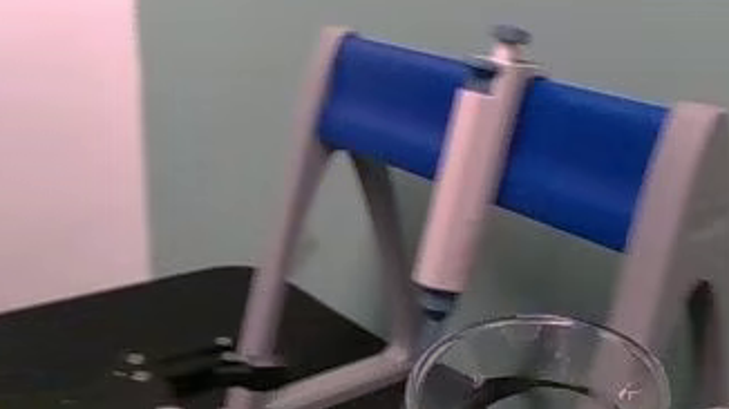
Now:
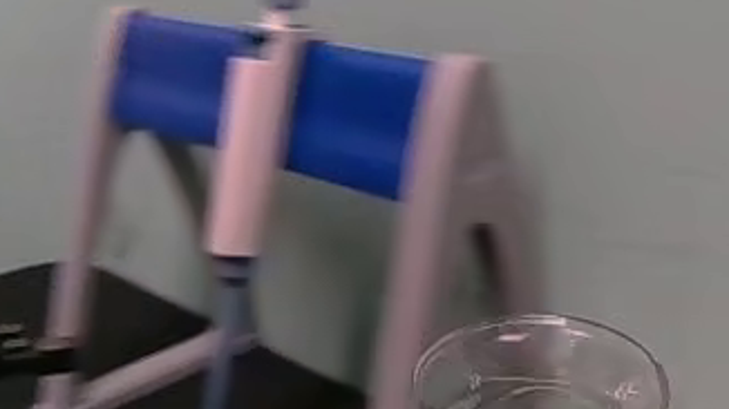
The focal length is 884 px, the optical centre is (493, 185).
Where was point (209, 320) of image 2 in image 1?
[385, 343]
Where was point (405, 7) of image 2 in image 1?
[622, 46]
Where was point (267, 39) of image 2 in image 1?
[495, 73]
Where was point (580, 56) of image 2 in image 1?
out of view
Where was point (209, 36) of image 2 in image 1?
[427, 65]
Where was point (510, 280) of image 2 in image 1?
[723, 343]
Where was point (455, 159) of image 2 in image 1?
[687, 213]
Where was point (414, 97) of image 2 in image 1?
[652, 144]
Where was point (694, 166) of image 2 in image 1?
out of view
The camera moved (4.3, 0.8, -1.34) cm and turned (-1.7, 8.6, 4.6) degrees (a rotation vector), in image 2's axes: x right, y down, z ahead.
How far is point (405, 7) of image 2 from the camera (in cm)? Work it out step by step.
Match in image 1: (622, 46)
Lens distortion: small
Without the rotation = (622, 46) rotated by (1.7, -8.6, -4.6) degrees = (476, 16)
Parallax in x = 476 − 405 = 71 px
Pixels from centre = 476 − 493 = -17 px
Depth = (focal length × move right − pixels from centre × move ahead) ÷ parallax = (884 × 4.3 − (-17) × (-1.34)) ÷ 71 = (3801.2 − 22.78) ÷ 71 = 3778.42 ÷ 71 = 53.2 cm
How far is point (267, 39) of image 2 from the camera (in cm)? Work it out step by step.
Match in image 1: (495, 73)
Lens distortion: small
Without the rotation = (495, 73) rotated by (1.7, -8.6, -4.6) degrees = (351, 50)
Parallax in x = 351 − 267 = 84 px
Pixels from centre = 351 − 493 = -142 px
Depth = (focal length × move right − pixels from centre × move ahead) ÷ parallax = (884 × 4.3 − (-142) × (-1.34)) ÷ 84 = (3801.2 − 190.28) ÷ 84 = 3610.92 ÷ 84 = 43.0 cm
